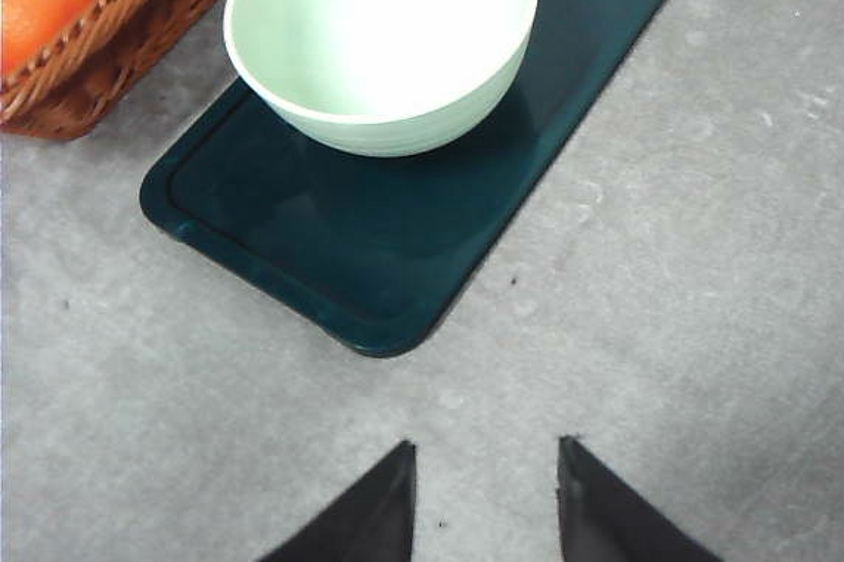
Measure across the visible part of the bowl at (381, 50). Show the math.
Actual span ≈ 11.9 cm
Edge pixels: (227, 52), (524, 52)
Apparent span = 524 - 227 = 297 px
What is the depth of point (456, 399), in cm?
27.5
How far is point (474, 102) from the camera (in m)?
0.27
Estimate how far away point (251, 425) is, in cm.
27.7
